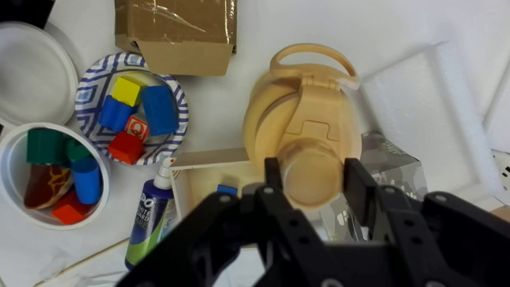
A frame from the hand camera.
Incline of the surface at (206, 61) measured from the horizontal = 21°
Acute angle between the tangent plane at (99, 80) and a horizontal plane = 60°
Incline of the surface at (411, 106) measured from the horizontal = 5°
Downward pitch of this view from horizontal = 74°
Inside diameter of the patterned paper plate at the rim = 13.4 cm
